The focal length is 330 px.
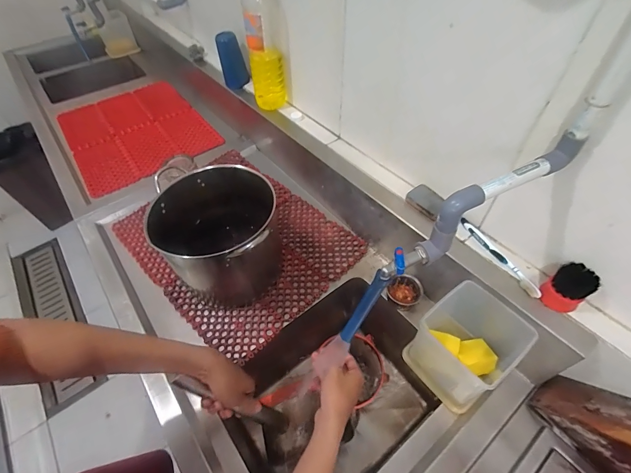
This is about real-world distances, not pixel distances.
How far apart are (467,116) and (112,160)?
3.966 feet

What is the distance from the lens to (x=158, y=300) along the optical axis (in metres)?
0.831

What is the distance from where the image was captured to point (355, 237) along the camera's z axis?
0.852 m

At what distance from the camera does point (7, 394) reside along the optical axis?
1.598m

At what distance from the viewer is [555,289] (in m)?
0.512

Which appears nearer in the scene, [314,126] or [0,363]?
[0,363]

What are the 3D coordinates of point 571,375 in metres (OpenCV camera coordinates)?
(0.449, 0.244, 0.574)

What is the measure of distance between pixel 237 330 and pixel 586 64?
710 millimetres

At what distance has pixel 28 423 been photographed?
5.165 feet

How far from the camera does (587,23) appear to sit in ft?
1.211

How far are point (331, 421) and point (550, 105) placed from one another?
20.65 inches

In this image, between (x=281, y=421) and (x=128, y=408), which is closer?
(x=281, y=421)

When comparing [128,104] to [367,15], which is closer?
[367,15]

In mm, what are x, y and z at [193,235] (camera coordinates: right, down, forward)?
(-308, -3, 822)

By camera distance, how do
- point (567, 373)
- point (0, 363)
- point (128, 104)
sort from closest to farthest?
point (0, 363)
point (567, 373)
point (128, 104)

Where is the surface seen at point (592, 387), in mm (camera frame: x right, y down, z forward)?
(462, 252, 544)

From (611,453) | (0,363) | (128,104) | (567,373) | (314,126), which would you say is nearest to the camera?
(0,363)

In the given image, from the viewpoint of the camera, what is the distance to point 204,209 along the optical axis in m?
0.800

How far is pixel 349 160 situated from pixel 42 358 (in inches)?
27.16

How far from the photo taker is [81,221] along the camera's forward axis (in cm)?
95.8

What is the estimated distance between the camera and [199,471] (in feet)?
1.799

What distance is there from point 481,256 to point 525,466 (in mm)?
342

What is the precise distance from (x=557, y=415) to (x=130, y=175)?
1298 mm
